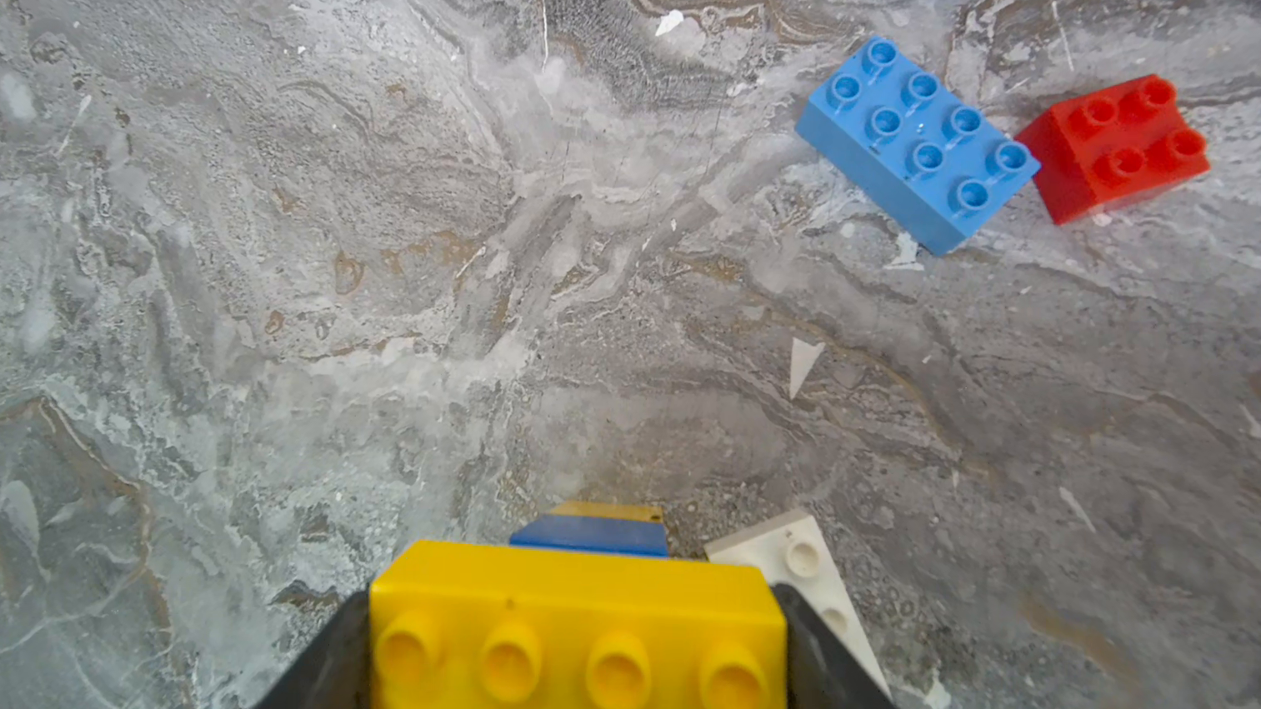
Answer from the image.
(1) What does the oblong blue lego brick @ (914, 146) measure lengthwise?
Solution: 2.5 inches
